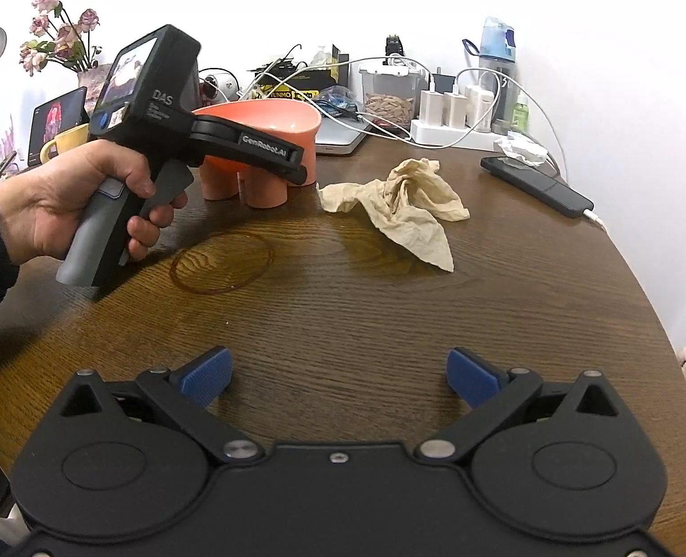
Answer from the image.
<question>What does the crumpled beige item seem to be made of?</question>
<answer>Soft woven fabric</answer>
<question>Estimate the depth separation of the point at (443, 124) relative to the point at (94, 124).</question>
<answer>29.6 centimetres</answer>
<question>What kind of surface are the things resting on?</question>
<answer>They are resting on a dark brown table with a wood grain.</answer>
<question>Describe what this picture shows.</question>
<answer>A hand holds a black and grey handheld device over a brown table with a crumpled beige cloth, an orange container, a phone and various cables, while a black gripper with blue finger pads is in the foreground.</answer>
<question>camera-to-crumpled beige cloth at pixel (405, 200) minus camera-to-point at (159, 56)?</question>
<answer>9.5 centimetres</answer>
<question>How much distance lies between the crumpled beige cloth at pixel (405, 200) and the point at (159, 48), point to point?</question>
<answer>20.3 centimetres</answer>
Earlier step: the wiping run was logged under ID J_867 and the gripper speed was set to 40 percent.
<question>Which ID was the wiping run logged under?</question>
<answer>The wiping run was logged under ID J_867.</answer>
